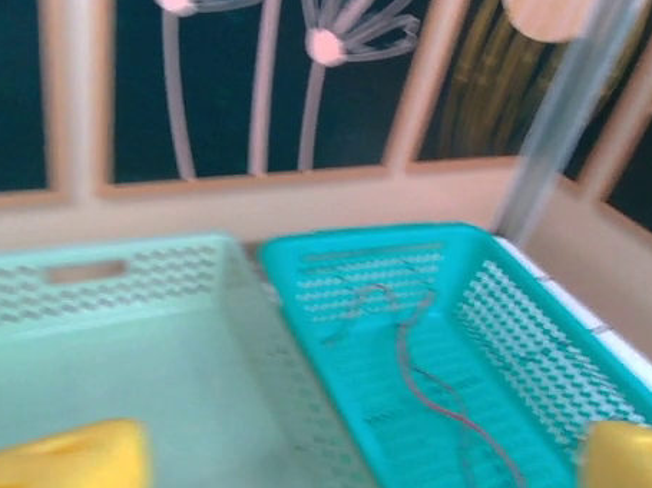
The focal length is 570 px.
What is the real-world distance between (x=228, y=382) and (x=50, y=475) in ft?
1.42

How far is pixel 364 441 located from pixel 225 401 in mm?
166

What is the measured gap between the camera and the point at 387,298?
591mm

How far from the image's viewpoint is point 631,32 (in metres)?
0.68

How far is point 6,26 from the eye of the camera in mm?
395

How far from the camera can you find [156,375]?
0.48 m

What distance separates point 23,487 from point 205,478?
1.243 feet

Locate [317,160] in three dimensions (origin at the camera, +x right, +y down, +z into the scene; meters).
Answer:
(-0.009, -0.089, 0.607)

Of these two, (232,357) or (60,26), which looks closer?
(60,26)

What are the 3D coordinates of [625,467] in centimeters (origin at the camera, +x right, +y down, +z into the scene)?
(4.3, 3.2, 7.9)

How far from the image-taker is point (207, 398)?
1.563 ft

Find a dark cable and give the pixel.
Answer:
(403, 359)

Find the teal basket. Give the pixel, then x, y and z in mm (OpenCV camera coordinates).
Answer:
(331,281), at (6, 36, 545)

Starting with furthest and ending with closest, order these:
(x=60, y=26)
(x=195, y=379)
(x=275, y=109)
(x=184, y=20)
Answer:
(x=275, y=109) → (x=195, y=379) → (x=184, y=20) → (x=60, y=26)

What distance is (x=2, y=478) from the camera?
0.07 meters

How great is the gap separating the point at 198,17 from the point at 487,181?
1.568 feet

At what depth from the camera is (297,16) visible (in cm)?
49.6

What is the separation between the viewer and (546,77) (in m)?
0.72

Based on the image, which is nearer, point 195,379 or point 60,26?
point 60,26

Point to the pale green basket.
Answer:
(73, 367)
